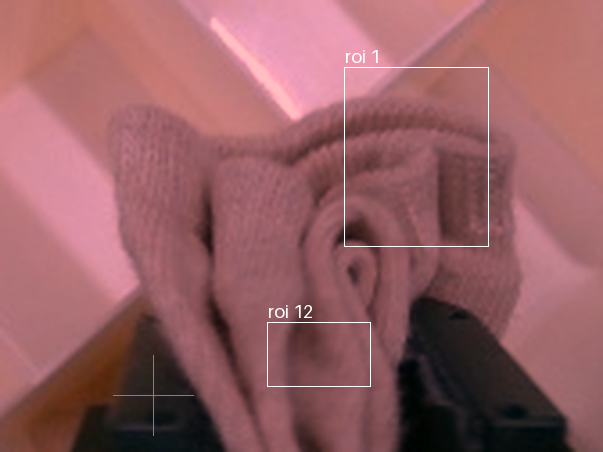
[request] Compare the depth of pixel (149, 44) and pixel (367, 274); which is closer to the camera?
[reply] pixel (367, 274)
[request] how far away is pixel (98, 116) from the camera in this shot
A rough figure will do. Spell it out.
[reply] one hundred sixty-three millimetres
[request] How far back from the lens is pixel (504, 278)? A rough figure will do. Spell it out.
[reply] ninety-nine millimetres
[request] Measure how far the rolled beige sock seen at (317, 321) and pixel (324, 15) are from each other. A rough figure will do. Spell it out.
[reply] one hundred ten millimetres
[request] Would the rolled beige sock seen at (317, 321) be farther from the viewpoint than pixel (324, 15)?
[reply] no
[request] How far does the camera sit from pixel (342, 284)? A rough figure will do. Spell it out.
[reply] eighty-four millimetres
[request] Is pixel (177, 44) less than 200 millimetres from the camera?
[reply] yes
